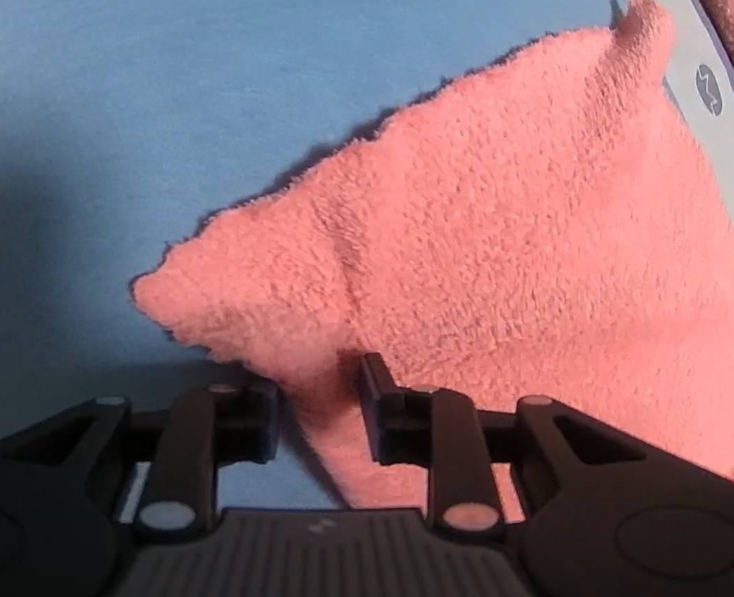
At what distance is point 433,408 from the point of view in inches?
3.93

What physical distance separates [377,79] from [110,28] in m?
0.114

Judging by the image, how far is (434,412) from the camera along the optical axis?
0.098 meters

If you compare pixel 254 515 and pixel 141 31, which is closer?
pixel 254 515

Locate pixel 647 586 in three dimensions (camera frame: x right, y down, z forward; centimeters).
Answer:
(3.3, 3.4, 4.7)

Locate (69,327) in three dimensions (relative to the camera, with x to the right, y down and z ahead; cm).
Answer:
(-10.1, 1.2, 15.6)

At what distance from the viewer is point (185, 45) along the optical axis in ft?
0.568

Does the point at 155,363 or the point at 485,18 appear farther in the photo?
the point at 485,18

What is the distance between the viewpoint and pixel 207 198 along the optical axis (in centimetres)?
17.6

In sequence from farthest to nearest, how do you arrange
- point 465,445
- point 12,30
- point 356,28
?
point 356,28 → point 12,30 → point 465,445

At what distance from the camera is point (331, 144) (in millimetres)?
197

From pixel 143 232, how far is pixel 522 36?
219 millimetres

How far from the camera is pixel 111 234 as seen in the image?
0.530ft

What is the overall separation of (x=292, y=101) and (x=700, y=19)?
42.3 centimetres

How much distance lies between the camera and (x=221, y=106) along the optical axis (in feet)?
0.587

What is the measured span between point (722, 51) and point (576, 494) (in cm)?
49.8

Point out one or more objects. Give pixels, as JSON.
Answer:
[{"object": "pink fluffy towel", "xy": [515, 238]}]

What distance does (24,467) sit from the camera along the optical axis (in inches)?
2.47
